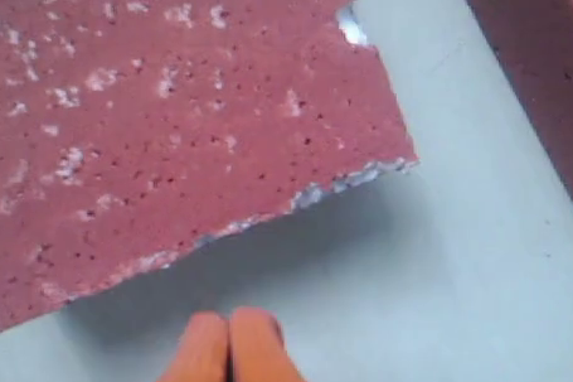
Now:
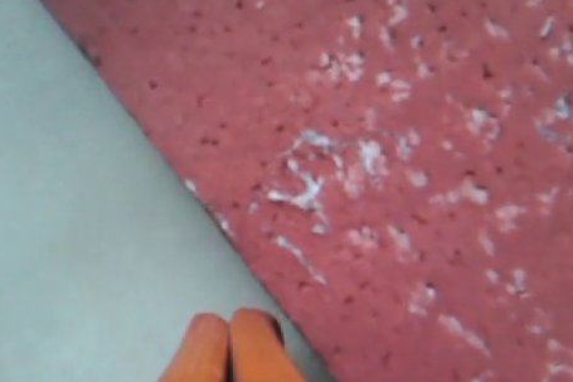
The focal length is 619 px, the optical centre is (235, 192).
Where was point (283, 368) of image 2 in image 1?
on the gripper
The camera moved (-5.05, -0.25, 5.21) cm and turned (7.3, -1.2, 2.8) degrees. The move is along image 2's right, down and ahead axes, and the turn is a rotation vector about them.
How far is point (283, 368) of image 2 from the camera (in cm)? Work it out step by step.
Same point in image 1: it moves with the camera, so can't triangulate
Depth ≈ 9.4 cm
